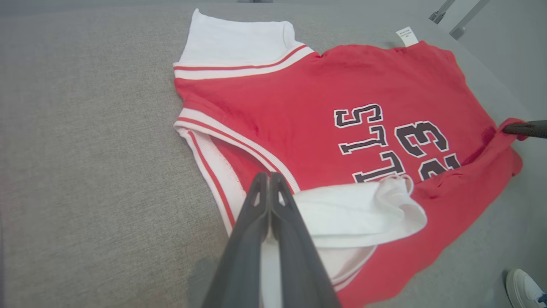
Q: So how far away from us is pixel column 460, row 75 in this picture? Measure in metres.
A: 0.302 m.
Q: Do you think pixel column 38, row 132 or pixel column 162, row 60 is closer to the camera?
A: Pixel column 38, row 132.
Q: How far is pixel column 98, row 280 from where the picture was taken? Measure in metres.
A: 0.116 m.
Q: Could you work out the distance between pixel column 178, row 130 and pixel column 98, row 280? Measure in metres.
A: 0.107 m.
Q: Say which is nearer to the lens: pixel column 167, row 37 or pixel column 178, row 130.
A: Pixel column 178, row 130.
Q: How far from the camera would you say pixel column 433, row 249 is? Measure in metres.
A: 0.178 m.
Q: How far would I have to move to get from pixel column 433, row 249 to pixel column 167, row 37 in a straight line? Measure in metres.
A: 0.332 m.
